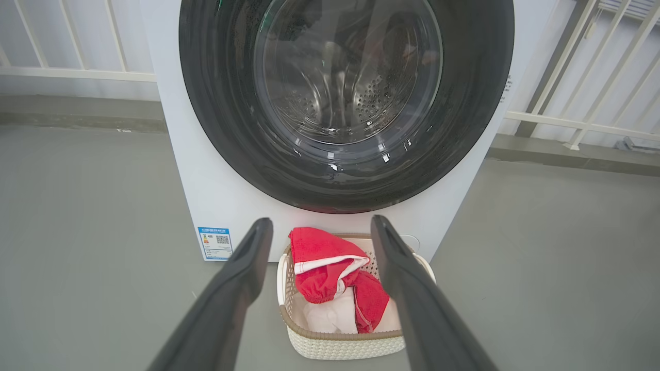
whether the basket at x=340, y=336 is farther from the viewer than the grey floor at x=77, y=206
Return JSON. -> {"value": false}
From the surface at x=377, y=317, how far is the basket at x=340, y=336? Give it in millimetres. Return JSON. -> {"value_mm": 128}
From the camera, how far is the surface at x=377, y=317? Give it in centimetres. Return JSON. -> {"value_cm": 51.6}
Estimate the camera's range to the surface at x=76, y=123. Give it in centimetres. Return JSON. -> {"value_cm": 89.3}
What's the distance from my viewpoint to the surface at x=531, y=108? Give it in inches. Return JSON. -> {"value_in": 52.4}
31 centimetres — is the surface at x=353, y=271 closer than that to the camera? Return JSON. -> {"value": false}
